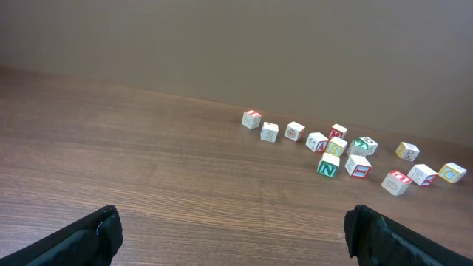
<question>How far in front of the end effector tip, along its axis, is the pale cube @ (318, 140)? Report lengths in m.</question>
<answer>The pale cube @ (318, 140): 0.366 m.</answer>
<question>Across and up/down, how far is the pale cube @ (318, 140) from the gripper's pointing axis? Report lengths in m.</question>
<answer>The gripper should go 0.166 m to the right and 0.158 m down.</answer>
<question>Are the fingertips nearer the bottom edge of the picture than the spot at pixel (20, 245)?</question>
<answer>No.</answer>
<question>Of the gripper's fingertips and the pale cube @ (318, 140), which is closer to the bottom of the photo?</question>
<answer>The gripper's fingertips are nearer the bottom of the photo than the pale cube @ (318, 140).</answer>
